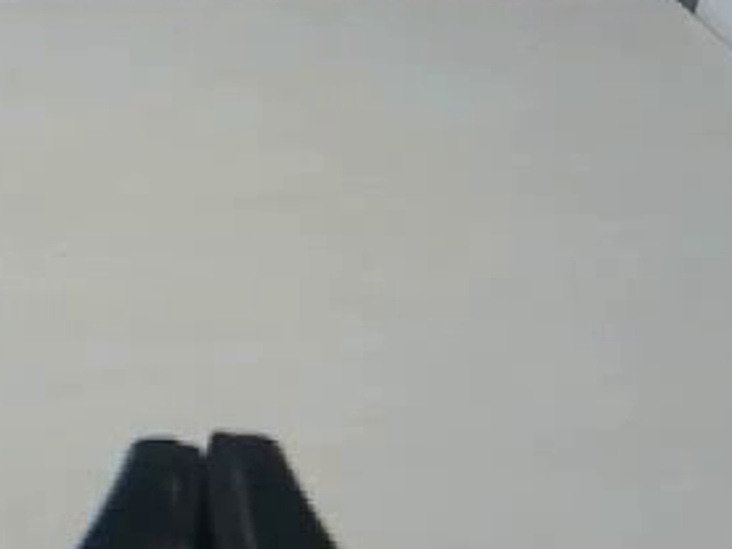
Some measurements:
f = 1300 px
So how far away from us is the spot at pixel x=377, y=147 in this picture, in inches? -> I'd say 22 in.
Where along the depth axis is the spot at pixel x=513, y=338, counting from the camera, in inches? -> 18 in.
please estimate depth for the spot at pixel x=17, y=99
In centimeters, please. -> I'd estimate 56 cm.
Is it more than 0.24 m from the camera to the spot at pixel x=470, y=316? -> yes
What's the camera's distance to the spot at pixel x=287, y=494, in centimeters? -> It's about 10 cm away.
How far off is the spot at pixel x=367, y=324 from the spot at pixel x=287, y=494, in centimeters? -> I get 36 cm.
